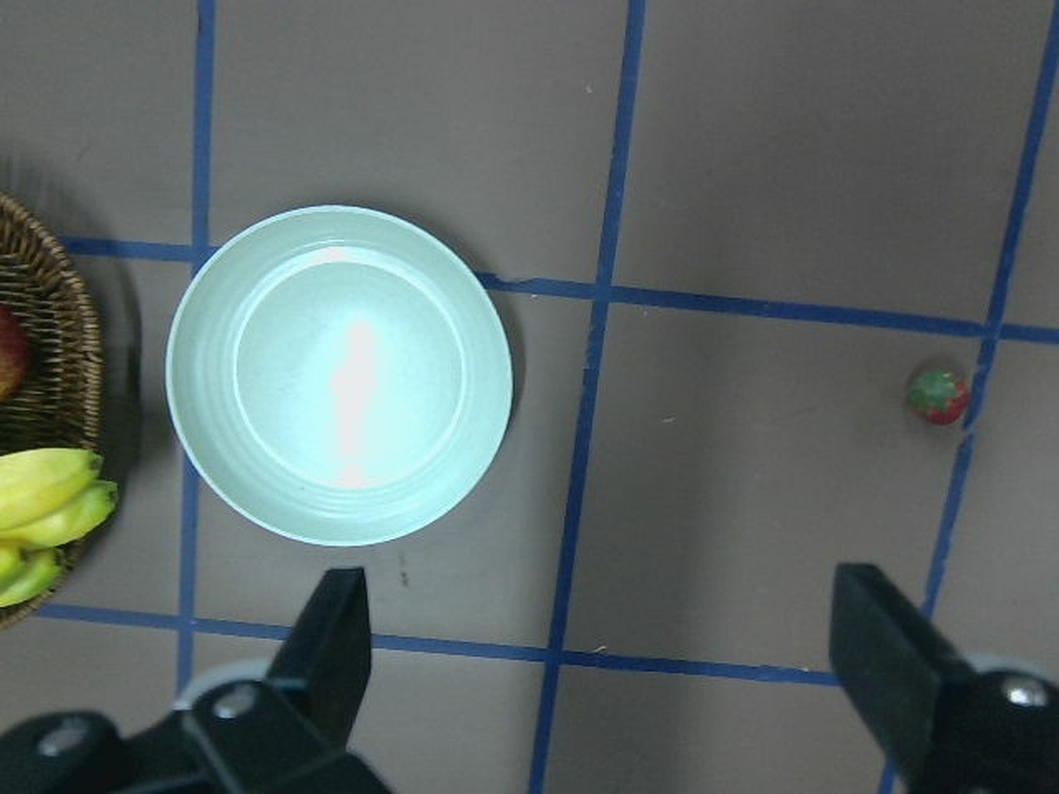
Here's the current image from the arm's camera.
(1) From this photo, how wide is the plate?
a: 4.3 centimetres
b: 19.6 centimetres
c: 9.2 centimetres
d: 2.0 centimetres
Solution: b: 19.6 centimetres
